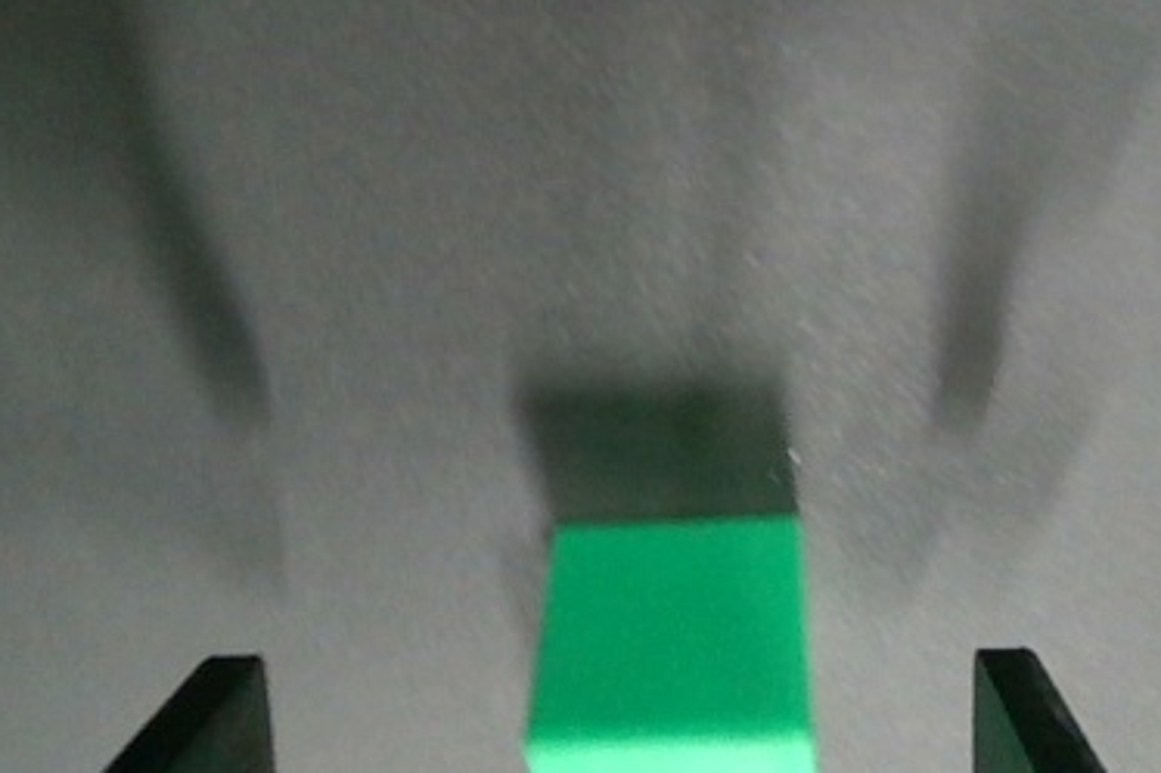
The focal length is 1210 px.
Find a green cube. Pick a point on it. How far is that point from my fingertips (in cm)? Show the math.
Where the fingertips would meet: pixel (626, 732), depth ≈ 16.4 cm
Green cube: pixel (668, 731), depth ≈ 13.9 cm
Forward = object depth - fingertip depth = 13.9 - 16.4 = -2.5 cm
Right of the fingertips ≈ 0.7 cm
Down from the fingertips ≈ -1.0 cm
Total distance = √(forward² + right² + down²) = √((-2.5)² + 0.7² + (-1.0)²) = 2.8 cm
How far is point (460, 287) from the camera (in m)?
0.141
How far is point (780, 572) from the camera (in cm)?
15.8
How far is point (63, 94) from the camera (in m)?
0.129
